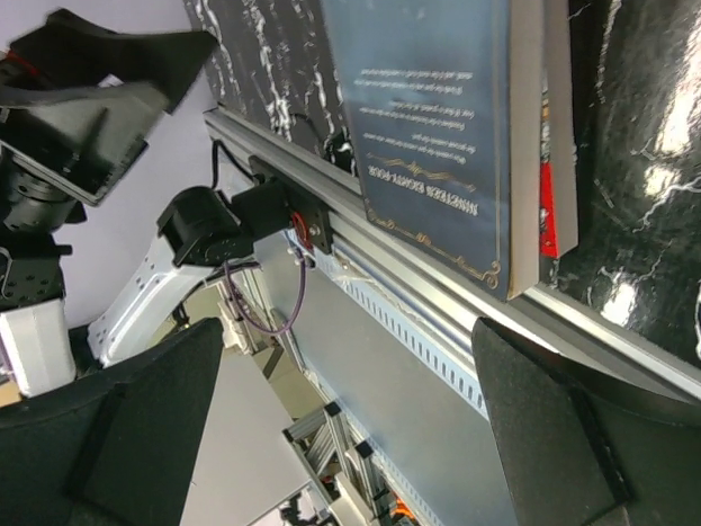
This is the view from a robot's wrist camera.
Q1. Is the spot at (652,216) nearer than 46 cm to the camera or not?
A. No B. Yes
A1. B.

Q2. Work out how far the spot at (608,140) is from the camera's viewpoint.
A. 19 cm B. 39 cm
A2. A.

Q3. What is the distance between the camera and the spot at (155,509)?
A. 55 cm B. 31 cm C. 17 cm D. 10 cm
A3. D.

Q4. From this vantage point, how far off is the spot at (280,473)?
A. 228 cm B. 359 cm
A4. A.

Q5. What depth does the camera see the spot at (243,171) at?
A. 67 cm B. 144 cm
A5. A.

Q6. farther from camera: the spot at (326,449) or the spot at (612,52)?
A. the spot at (612,52) B. the spot at (326,449)
A6. B.

Q7. How far is the spot at (280,473) from the spot at (243,171)?
A. 118 cm B. 204 cm
A7. B.

Q8. If you stretched a string from the spot at (652,216) straight to the spot at (155,509), how long would it be?
A. 42 cm B. 21 cm
A8. B.

